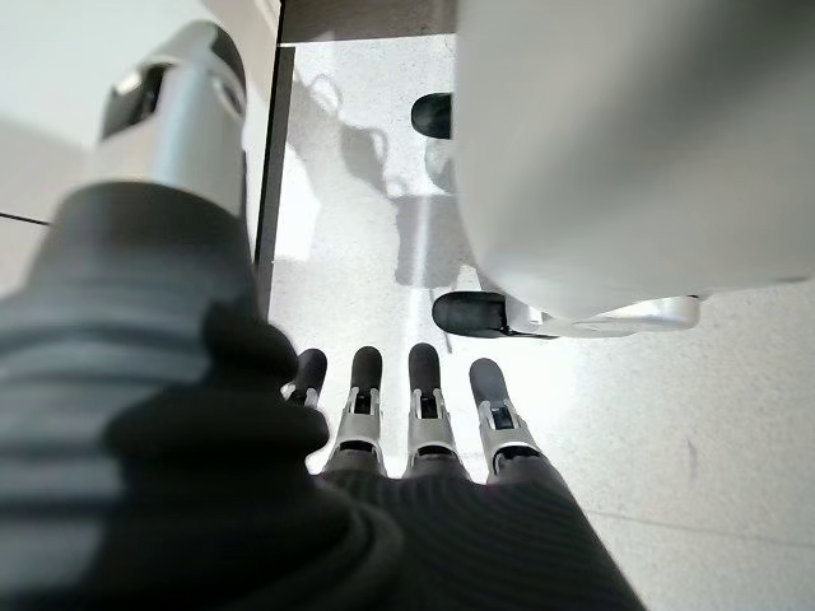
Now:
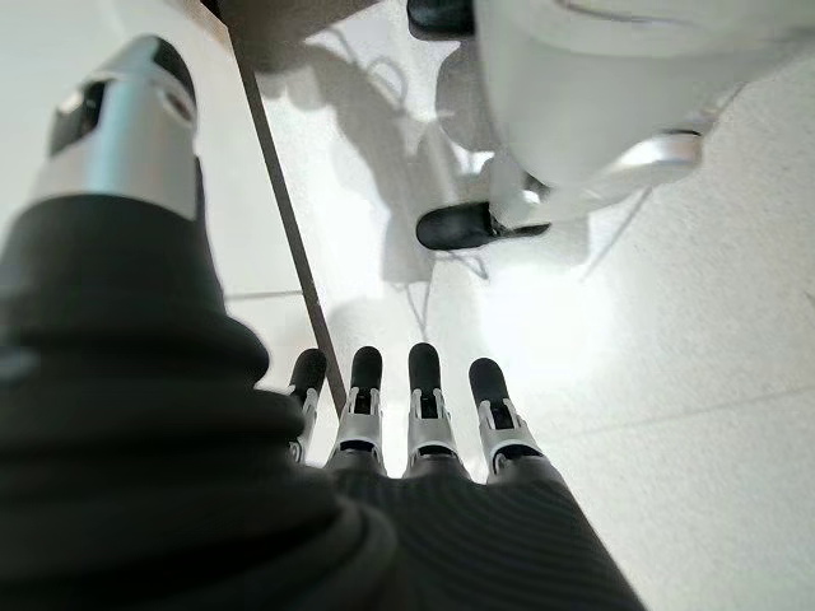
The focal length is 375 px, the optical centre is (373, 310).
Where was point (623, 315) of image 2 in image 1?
[513, 390]
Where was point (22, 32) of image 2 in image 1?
out of view
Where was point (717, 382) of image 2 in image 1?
[566, 476]
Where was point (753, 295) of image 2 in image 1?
[622, 415]
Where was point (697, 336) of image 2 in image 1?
[564, 431]
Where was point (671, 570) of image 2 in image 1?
out of view
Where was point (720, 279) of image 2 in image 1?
[601, 391]
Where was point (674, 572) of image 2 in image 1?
out of view
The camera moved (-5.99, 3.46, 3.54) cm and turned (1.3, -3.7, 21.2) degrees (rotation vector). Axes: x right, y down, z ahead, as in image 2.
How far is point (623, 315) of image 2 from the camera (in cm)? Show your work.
In image 1: (513, 390)
Lens distortion: small
Without the rotation = (513, 390) rotated by (-1.3, 3.7, -21.2) degrees = (563, 339)
Disparity in x = 563 - 623 = -60 px
Pixels from centre = 563 - 373 = 190 px
Depth = (focal length * move right - pixels from centre * move ahead) / disparity = (375 * (-5.99) - 190 * 3.54) / (-60) = (-2246.25 - 672.6) / (-60) = -2918.85 / (-60) = 48.6 cm
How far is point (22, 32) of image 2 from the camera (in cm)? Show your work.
In image 1: out of view, so can't triangulate
Estimated depth ~ 25.4 cm
